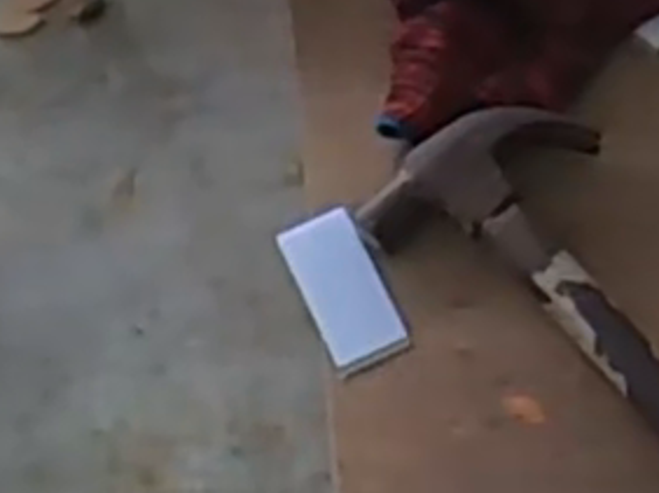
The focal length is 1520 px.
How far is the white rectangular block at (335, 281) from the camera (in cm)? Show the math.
Edges: (311, 218), (377, 364)
Real span ~ 8.0 cm
Apparent span = sqrt((377 - 311)**2 + (364 - 218)**2) = 160 px
Distance = focal length * real span / apparent span = 1520 * 8.0 / 160 = 76.0 cm
